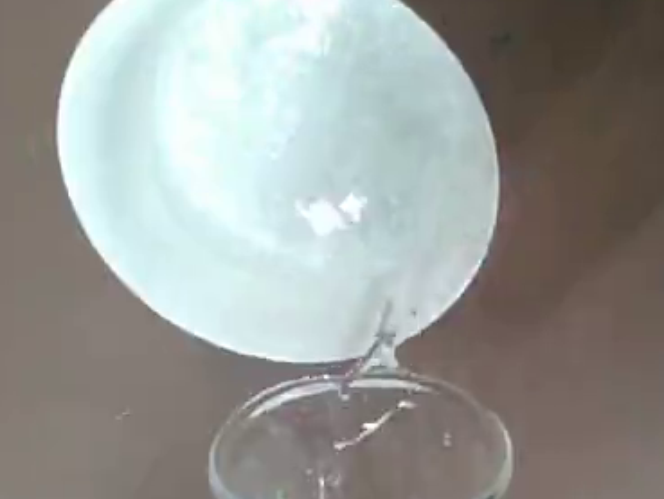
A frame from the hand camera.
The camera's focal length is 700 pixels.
Could you figure out which of the white bowl seen at (276, 154) and point (44, 211) is farther away?
Answer:
Point (44, 211)
I'm wondering how far the white bowl seen at (276, 154) is from point (326, 72).
Answer:
3.1 cm
Next: point (94, 159) or point (29, 256), which is closer to the camera?
Answer:
Point (94, 159)
